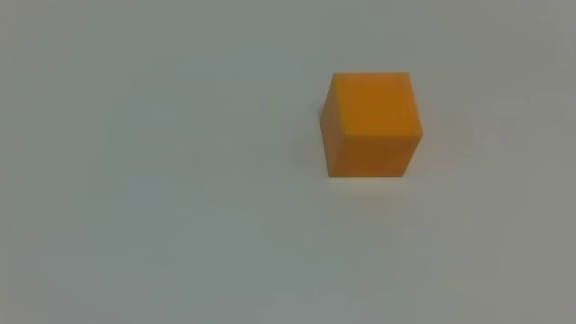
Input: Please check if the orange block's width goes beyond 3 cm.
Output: yes
